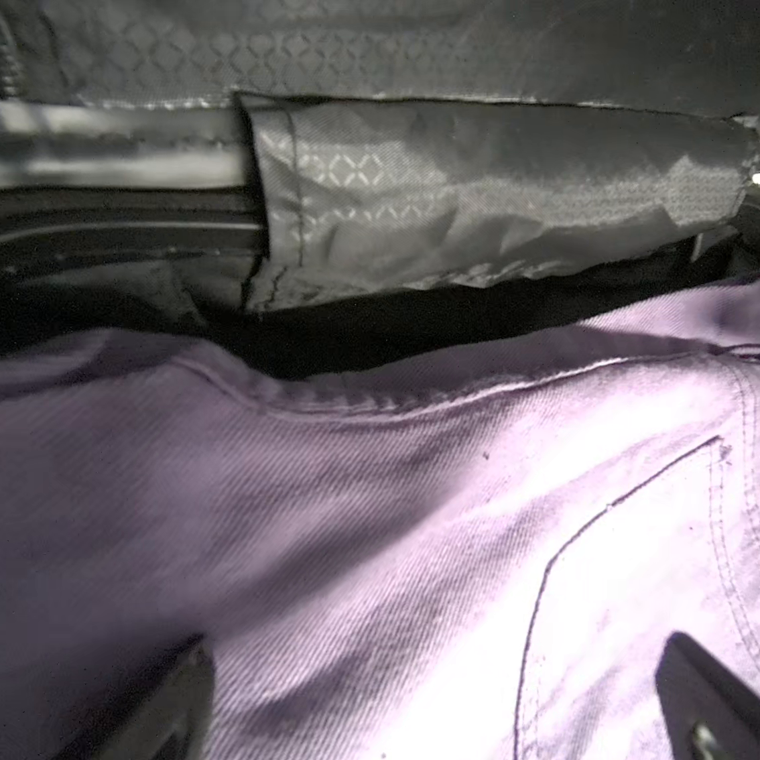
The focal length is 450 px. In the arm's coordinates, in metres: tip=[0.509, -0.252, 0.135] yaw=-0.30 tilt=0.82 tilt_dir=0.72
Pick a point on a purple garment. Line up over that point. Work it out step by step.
Purple garment: pixel (437, 540)
Where the gripper would land: (388, 637)
Offset right in the image: about 0.016 m
Offset up in the image: about 0.021 m
Image right, in the arm's axes = (cos(yaw), sin(yaw)) = (cos(-0.30), sin(-0.30)) = (0.955, -0.296)
Image up, in the arm's axes = (-sin(yaw), cos(yaw)) = (0.296, 0.955)
Move = offset right * image right + offset up * image up = 0.016 * (0.955, -0.296) + 0.021 * (0.296, 0.955) = (0.021, 0.015) m
New position = tip + move = (0.509, -0.252) + (0.021, 0.015) = (0.530, -0.237) m
Length of the move = sqrt(0.021^2 + 0.015^2) = 0.026 m
Lined up already (within 0.02 m)? 0.026 >= 0.02, so no
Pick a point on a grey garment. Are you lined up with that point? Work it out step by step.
Grey garment: pixel (415, 196)
Where the gripper would land: (388, 637)
Offset right in the image: about -0.003 m
Offset up in the image: about 0.103 m
Image right, in the arm's axes = (cos(yaw), sin(yaw)) = (cos(-0.30), sin(-0.30)) = (0.955, -0.296)
Image up, in the arm's axes = (-sin(yaw), cos(yaw)) = (0.296, 0.955)
Move = offset right * image right + offset up * image up = -0.003 * (0.955, -0.296) + 0.103 * (0.296, 0.955) = (0.028, 0.099) m
New position = tip + move = (0.509, -0.252) + (0.028, 0.099) = (0.537, -0.153) m
Length of the move = sqrt(0.028^2 + 0.099^2) = 0.103 m
Lined up (within 0.02 m)? 0.103 >= 0.02, so no
